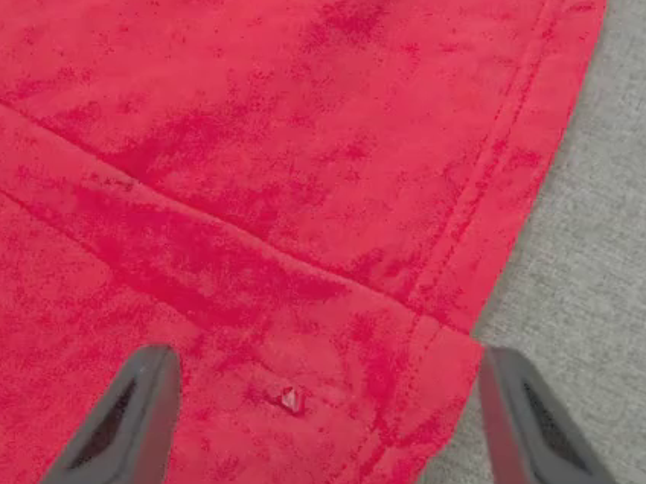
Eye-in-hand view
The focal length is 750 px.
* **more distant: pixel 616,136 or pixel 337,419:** Pixel 616,136
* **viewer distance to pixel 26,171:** 7.0 inches
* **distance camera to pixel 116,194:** 6.9 inches
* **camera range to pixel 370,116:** 7.6 inches
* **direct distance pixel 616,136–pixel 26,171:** 5.9 inches
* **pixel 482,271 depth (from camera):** 7.0 inches
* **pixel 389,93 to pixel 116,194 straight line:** 2.9 inches
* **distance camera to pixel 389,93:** 7.7 inches
